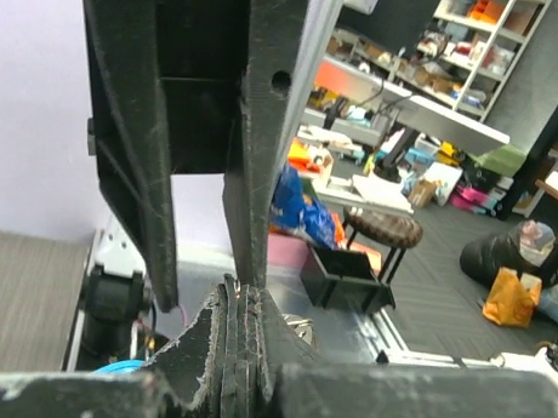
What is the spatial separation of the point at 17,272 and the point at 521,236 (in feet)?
9.97

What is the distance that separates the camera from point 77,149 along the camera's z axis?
2.634 ft

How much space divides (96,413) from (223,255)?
948mm

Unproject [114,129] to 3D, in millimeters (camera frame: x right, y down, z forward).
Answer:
(-64, -31, 183)

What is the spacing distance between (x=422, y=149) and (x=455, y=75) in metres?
1.08

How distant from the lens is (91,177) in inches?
32.79

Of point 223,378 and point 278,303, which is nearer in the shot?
point 223,378

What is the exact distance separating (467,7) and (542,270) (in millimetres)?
3144

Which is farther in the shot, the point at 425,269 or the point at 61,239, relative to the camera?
the point at 425,269

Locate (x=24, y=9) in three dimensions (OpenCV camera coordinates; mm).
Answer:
(-372, -294, 689)

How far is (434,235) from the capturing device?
12.828 ft

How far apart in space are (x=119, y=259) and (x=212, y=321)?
0.50 meters

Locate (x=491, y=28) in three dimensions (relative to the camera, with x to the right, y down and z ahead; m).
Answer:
(2.006, -1.702, 4.705)

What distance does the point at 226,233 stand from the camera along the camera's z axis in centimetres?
96.4

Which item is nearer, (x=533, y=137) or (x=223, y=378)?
(x=223, y=378)

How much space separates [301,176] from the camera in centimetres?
140.7

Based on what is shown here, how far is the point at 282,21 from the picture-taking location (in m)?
0.17

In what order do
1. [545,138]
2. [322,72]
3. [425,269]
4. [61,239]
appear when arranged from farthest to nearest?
[545,138] > [425,269] > [322,72] > [61,239]

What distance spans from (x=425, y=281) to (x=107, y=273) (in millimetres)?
2791

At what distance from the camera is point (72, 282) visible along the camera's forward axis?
2.446 feet

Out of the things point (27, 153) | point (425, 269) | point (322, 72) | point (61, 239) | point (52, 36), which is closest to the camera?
point (52, 36)

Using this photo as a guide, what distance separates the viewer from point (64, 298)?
2.324 feet

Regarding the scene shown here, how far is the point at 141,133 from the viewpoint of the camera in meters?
0.16
